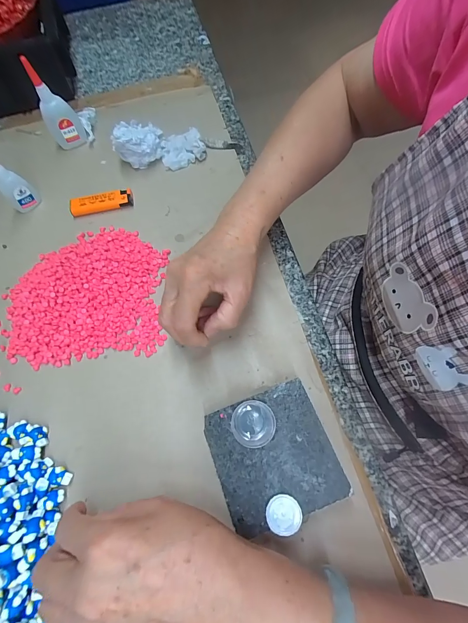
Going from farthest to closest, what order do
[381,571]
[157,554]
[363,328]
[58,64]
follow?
[58,64]
[363,328]
[381,571]
[157,554]

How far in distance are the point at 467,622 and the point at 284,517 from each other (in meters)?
0.117

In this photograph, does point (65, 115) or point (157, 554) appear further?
point (65, 115)

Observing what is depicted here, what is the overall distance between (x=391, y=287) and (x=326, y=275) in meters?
0.220

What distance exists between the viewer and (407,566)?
231 mm

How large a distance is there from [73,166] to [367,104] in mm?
406

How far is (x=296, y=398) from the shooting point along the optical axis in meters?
0.261

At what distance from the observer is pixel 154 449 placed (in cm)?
26.8

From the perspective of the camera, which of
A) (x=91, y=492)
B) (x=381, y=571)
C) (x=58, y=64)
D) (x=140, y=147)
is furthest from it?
(x=58, y=64)

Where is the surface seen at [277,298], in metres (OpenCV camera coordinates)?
(0.048, -0.015, 0.326)

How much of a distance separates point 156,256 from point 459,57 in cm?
30.3

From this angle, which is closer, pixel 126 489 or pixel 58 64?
pixel 126 489

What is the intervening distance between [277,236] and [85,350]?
258 mm

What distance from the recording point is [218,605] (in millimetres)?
159

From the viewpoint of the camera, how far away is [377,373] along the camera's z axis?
0.977 feet

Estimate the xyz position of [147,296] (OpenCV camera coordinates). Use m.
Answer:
(-0.099, -0.018, 0.332)

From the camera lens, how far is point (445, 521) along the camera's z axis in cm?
30.8

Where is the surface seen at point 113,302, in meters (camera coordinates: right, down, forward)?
(-0.133, -0.010, 0.322)

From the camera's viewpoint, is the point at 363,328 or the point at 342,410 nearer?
the point at 342,410

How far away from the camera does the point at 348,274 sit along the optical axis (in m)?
0.393

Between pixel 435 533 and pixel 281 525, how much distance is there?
0.686 ft

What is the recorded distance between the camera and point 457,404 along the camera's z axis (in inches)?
7.50

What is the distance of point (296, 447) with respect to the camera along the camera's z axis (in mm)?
246
